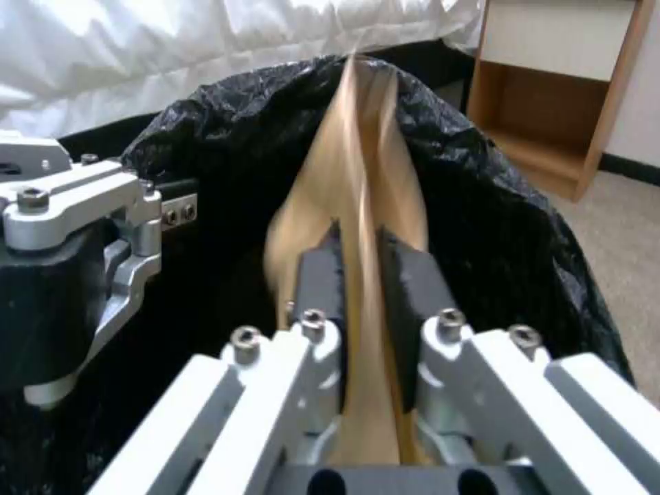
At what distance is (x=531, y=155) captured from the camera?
3.738 feet

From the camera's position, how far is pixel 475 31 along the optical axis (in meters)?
1.16

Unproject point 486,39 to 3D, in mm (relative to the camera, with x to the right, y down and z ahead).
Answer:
(522, -529, 1117)

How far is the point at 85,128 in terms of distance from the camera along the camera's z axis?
457mm

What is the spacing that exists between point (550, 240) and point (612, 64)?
1073mm

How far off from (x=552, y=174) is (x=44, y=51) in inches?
50.42

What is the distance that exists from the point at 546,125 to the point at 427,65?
59.1 centimetres

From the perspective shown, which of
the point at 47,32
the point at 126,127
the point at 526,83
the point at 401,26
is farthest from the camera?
the point at 526,83

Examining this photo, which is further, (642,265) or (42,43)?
(642,265)

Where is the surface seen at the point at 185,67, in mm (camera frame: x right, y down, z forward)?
(-225, -212, 516)

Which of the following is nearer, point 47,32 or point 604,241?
point 47,32

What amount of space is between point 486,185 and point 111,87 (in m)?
0.50

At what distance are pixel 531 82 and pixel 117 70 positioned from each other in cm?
143.4

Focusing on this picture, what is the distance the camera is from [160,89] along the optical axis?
503 millimetres

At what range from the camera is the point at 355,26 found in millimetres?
755

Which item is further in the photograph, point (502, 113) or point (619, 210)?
point (502, 113)

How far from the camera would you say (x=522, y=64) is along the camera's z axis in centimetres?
106.5

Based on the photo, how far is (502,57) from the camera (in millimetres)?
1098

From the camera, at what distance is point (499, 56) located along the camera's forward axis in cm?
110.4

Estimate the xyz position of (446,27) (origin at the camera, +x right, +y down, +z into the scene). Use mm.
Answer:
(342, -493, 983)

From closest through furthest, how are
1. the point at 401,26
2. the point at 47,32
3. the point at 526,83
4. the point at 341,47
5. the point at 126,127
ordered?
the point at 47,32 < the point at 126,127 < the point at 341,47 < the point at 401,26 < the point at 526,83

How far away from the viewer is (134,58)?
462 millimetres

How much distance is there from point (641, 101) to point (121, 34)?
1.51 meters
